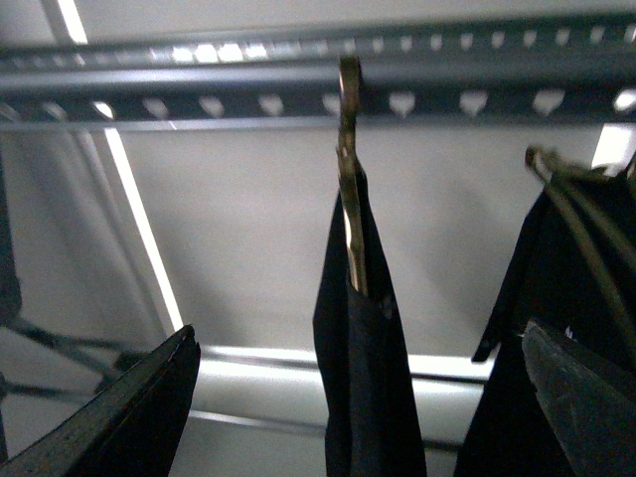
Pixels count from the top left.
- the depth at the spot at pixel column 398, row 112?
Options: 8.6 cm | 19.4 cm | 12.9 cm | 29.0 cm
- 29.0 cm
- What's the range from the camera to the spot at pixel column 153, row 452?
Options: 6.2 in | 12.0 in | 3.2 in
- 3.2 in
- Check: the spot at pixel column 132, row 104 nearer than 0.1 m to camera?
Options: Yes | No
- No
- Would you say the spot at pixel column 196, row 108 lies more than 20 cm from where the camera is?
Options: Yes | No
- Yes
